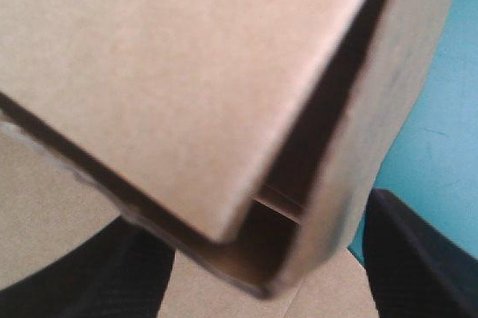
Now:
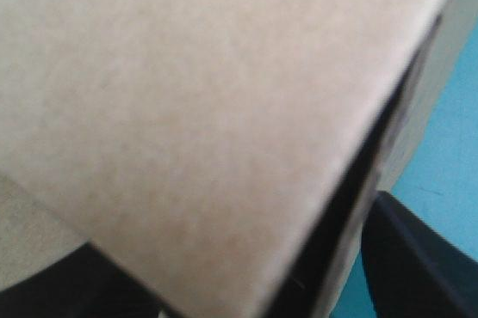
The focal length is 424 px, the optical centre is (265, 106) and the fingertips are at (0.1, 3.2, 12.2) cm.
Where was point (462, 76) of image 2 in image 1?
[465, 21]
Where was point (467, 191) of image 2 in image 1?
[469, 130]
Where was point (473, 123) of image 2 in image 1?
[475, 67]
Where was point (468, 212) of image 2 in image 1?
[470, 150]
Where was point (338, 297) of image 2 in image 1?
[352, 233]
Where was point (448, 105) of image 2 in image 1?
[451, 50]
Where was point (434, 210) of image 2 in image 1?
[438, 149]
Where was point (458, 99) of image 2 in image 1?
[461, 44]
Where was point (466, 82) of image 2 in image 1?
[469, 27]
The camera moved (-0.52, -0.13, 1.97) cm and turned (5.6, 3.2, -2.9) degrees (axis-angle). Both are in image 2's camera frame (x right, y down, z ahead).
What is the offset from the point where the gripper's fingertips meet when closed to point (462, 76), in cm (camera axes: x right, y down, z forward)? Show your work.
Same point in image 1: (465, 21)
Lens distortion: small
With the camera's turn undone = (465, 21) rotated by (-5.6, -3.2, 2.9) degrees = (437, 74)
Shift in x = 437 - 462 = -25 px
Pixels from centre = 437 - 265 = 172 px
Depth = (focal length * move right - pixels from centre * move ahead) / shift = (424 * (-0.52) - 172 * 1.97) / (-25) = (-220.48 - 338.84) / (-25) = -559.32 / (-25) = 22.4 cm
Right of the camera = (x - centre x) * depth / focal length = (462 - 265) * 22.4 / 424 = 10.4 cm
Down from the camera = (y - centre y) * depth / focal length = (76 - 106) * 22.4 / 424 = -1.6 cm
From the fingertips = (right, down, depth) - fingertips = (10.4, -1.6, 22.4) - (0.1, 3.2, 12.2) = (10.3, -4.8, 10.2) cm
If I closed now, would that point be between the fingertips? no
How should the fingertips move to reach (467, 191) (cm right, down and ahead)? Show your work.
Same point in image 1: (469, 130)
Lens distortion: small
With the camera's turn undone = (469, 130) rotated by (-5.6, -3.2, 2.9) degrees = (440, 180)
Shift in x = 440 - 467 = -27 px
Pixels from centre = 440 - 265 = 175 px
Depth = (focal length * move right - pixels from centre * move ahead) / shift = (424 * (-0.52) - 175 * 1.97) / (-27) = (-220.48 - 344.75) / (-27) = -565.23 / (-27) = 20.9 cm
Right of the camera ~ 9.8 cm
Down from the camera ~ 4.1 cm
From the fingertips = (right, down, depth) - fingertips = (9.8, 4.1, 20.9) - (0.1, 3.2, 12.2) = (9.7, 0.9, 8.7) cm
If I closed now, would that point be between the fingertips? no
